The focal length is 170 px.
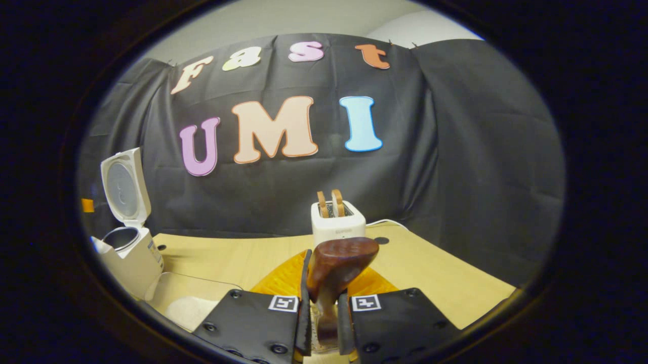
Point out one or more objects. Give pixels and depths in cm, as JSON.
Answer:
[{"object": "spoon", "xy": [334, 268], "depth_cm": 6.2}]

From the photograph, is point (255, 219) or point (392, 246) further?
point (255, 219)

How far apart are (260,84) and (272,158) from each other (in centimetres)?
43.8

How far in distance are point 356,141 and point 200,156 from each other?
721 millimetres

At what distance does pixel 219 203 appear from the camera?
0.627m

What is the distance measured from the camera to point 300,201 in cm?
68.5

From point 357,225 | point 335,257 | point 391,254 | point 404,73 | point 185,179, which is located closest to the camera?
point 335,257

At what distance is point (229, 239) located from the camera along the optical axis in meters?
0.554

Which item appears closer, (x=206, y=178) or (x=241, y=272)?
(x=241, y=272)

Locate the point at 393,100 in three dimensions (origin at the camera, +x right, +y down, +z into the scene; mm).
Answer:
(353, -492, 666)

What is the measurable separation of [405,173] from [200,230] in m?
1.063

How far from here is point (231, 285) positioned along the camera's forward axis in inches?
11.36

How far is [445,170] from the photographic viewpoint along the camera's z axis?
27.14 inches

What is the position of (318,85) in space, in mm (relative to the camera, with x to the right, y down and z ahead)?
(-27, -544, 633)

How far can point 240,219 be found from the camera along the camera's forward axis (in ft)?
2.150

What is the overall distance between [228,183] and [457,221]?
114.2 cm

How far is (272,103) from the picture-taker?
0.614m

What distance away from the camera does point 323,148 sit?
2.179 ft
